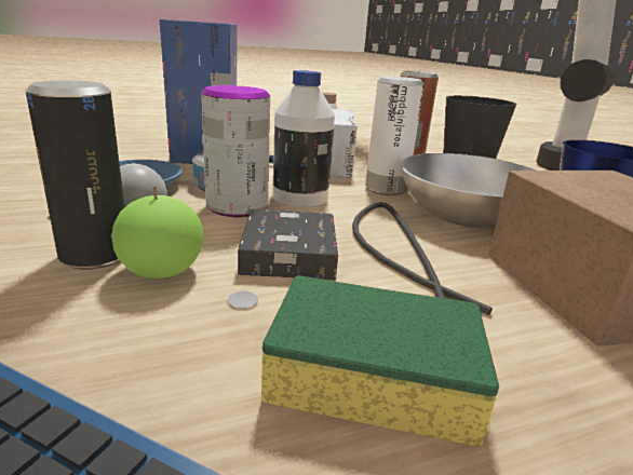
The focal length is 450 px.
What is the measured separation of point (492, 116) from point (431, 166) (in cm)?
10.7

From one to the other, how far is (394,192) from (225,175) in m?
0.213

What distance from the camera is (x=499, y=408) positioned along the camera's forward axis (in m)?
0.241

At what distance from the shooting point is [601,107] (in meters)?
1.529

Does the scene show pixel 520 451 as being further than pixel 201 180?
No

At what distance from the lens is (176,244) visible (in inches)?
12.22

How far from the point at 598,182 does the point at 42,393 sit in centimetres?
40.1

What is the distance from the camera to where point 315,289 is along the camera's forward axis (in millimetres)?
265

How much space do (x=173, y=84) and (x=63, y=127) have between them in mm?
307

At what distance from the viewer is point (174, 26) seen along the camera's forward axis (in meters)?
0.544

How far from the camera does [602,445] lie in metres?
0.223

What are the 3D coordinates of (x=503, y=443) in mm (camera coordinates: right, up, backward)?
(91, -100, -220)

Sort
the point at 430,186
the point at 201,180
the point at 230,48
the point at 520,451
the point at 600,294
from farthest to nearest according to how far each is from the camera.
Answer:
the point at 230,48 > the point at 201,180 > the point at 430,186 > the point at 600,294 > the point at 520,451

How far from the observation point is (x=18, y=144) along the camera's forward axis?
2.145ft

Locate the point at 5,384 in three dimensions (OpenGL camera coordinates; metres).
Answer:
(-0.146, -0.069, -0.209)

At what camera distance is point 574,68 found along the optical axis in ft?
2.139

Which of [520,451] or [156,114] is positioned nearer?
[520,451]

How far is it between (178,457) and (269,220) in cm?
23.6

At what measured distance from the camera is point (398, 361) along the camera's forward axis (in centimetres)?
21.2

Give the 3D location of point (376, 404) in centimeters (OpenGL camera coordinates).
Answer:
(2.9, -8.0, -21.6)

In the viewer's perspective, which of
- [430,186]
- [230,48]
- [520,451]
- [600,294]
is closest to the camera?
[520,451]

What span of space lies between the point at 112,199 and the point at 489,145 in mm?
467
